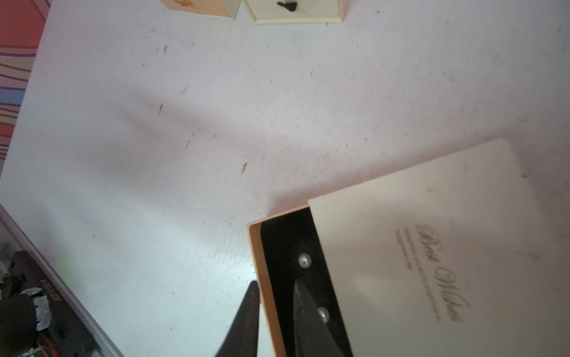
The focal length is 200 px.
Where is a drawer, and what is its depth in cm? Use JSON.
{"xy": [309, 14], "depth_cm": 15.5}
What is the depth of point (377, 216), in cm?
10.7
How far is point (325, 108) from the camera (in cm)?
15.6
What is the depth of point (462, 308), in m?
0.09
